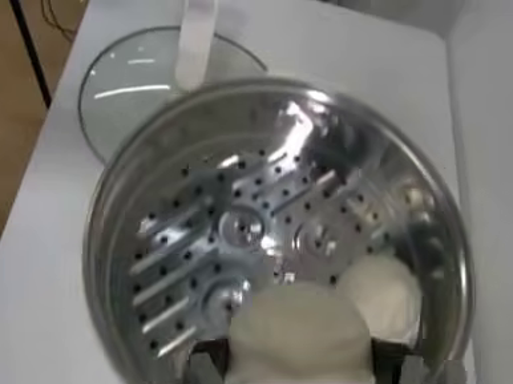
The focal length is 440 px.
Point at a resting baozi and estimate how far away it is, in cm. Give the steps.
Position in the image: (390, 294)
Opposite edges: (359, 260), (416, 338)
Apparent size = √((416 - 359)² + (338 - 260)²) = 97 px
Physical size ≈ 8.0 cm
Depth = focal length × physical size / apparent size = 440 × 8.0 / 97 = 36.3 cm
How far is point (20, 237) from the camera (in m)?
0.50
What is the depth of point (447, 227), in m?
0.35
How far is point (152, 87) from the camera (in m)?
0.61
